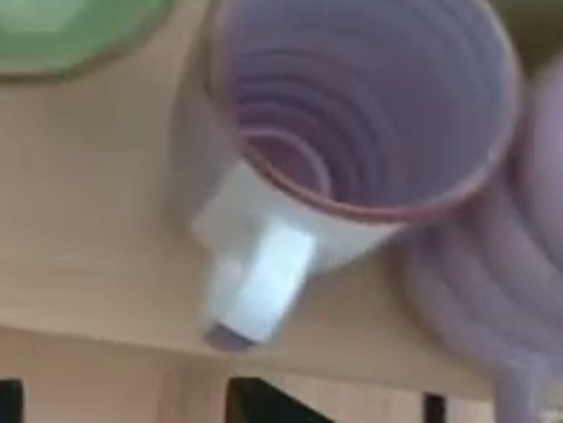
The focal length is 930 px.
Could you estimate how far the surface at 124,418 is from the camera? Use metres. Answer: 0.447 m
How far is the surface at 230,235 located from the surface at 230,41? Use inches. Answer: 2.2 in
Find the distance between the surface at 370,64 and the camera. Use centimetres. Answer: 30.2 cm
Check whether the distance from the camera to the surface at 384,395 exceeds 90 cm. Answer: Nope
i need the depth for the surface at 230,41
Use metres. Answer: 0.270 m
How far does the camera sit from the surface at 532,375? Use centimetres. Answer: 32.7 cm
